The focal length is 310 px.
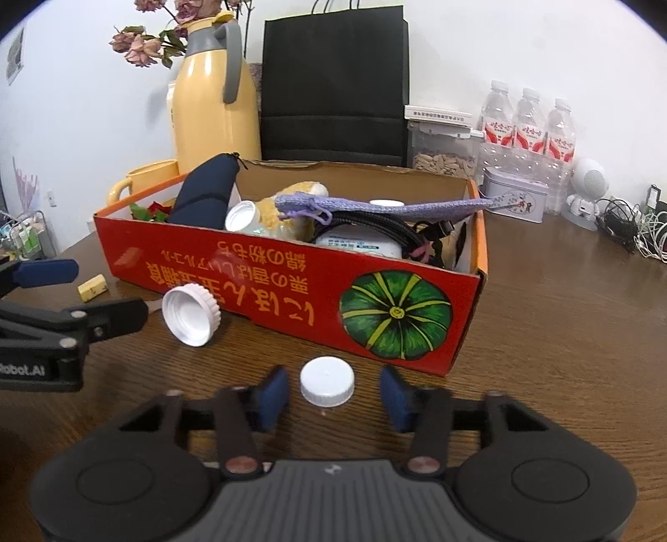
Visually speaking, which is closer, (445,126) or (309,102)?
(445,126)

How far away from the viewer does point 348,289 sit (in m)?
0.16

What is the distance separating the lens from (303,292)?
171 mm

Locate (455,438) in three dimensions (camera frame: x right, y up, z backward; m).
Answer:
(0.060, -0.068, -0.135)

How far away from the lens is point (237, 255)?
0.570 feet

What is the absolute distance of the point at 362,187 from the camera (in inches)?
13.83

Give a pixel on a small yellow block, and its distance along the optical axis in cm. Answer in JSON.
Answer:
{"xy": [94, 287], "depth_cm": 23.8}

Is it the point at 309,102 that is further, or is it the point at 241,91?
the point at 309,102

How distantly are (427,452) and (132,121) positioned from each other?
1036mm

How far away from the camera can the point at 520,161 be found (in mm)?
433

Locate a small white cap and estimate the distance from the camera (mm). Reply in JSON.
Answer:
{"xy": [327, 386], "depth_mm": 158}

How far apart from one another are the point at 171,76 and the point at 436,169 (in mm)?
704

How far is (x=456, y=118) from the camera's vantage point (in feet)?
1.16

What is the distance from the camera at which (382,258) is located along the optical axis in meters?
0.14

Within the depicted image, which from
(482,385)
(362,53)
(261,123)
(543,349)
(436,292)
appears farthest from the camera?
(261,123)

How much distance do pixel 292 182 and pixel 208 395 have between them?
30.5 centimetres

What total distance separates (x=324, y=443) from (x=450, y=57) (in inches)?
24.42

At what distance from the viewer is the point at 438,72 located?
434mm

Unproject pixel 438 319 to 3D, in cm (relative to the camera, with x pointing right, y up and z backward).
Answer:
(5.2, -0.9, -14.8)
